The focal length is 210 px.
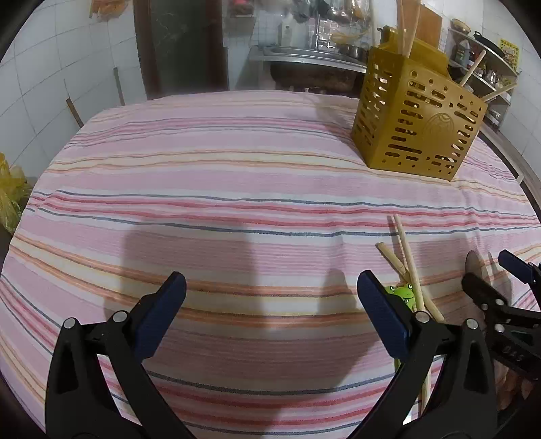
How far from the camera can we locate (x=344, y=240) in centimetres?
14.7

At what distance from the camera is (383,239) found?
0.148 metres

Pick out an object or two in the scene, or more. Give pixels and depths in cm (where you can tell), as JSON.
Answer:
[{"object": "yellow bag", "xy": [9, 196]}, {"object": "sink counter", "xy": [303, 60], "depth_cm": 69.3}, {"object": "yellow slotted utensil holder", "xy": [417, 118], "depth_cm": 15.4}, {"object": "dark door", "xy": [179, 43]}, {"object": "table", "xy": [216, 175], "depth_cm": 18.2}, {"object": "chopsticks", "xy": [407, 259], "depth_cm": 13.1}]

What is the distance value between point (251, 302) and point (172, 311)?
48 millimetres

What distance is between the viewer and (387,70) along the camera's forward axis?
0.141 metres

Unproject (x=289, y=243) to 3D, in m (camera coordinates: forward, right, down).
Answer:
(0.144, 0.014, 0.019)

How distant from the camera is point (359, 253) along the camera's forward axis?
0.141 m

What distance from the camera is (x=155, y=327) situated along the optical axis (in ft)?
0.224

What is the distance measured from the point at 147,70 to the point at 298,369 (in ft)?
5.789

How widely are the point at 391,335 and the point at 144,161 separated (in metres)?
0.251

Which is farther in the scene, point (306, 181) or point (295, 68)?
point (295, 68)

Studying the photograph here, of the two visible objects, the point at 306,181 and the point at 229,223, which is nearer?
the point at 229,223

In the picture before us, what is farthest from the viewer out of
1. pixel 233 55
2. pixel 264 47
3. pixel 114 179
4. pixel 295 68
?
pixel 233 55

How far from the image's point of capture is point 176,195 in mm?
166

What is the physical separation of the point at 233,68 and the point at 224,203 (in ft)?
4.662

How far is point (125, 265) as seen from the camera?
4.84 inches

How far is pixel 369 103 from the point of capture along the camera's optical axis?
19.0cm

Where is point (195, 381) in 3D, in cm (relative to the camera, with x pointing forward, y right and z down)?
(8.3, -4.2, 9.3)
